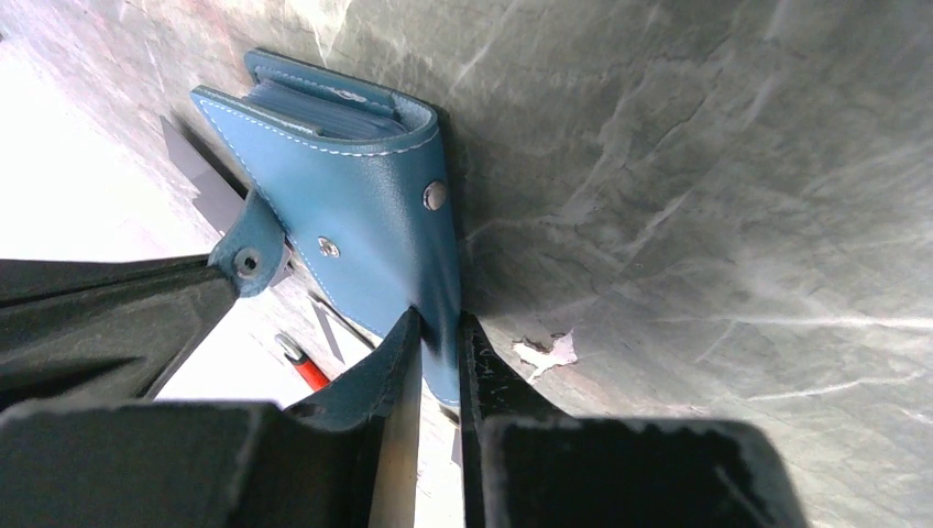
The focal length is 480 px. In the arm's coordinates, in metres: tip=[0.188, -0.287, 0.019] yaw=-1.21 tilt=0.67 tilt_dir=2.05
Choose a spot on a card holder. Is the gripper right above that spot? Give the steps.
Card holder: pixel (344, 186)
Where the gripper would land: (465, 301)
Error right in the image ≈ -0.022 m
Error up in the image ≈ 0.052 m
Image right, in the arm's axes = (cos(yaw), sin(yaw)) = (cos(-1.21), sin(-1.21)) = (0.353, -0.936)
Image up, in the arm's axes = (-sin(yaw), cos(yaw)) = (0.936, 0.353)
Move = error right × image right + error up × image up = -0.022 × (0.353, -0.936) + 0.052 × (0.936, 0.353) = (0.041, 0.039) m
Target = tip + move = (0.188, -0.287) + (0.041, 0.039) = (0.229, -0.248) m
Distance to move = √(0.041² + 0.039²) = 0.057 m
Lined up (within 0.02 m)? 0.057 ≥ 0.02, so no
